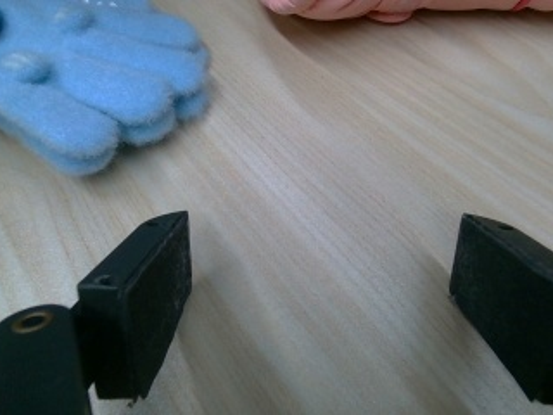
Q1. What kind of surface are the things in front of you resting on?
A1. They are on a light surface with a wood-grain pattern.

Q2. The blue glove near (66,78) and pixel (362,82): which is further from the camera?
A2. Pixel (362,82), I'd say.

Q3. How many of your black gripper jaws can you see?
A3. Two jaws

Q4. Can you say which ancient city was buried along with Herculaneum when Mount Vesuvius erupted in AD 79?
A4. Pompeii was buried by the eruption.

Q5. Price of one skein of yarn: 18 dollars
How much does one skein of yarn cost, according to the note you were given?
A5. 18 dollars

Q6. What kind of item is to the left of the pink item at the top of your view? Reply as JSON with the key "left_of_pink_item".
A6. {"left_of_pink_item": "fuzzy blue glove"}

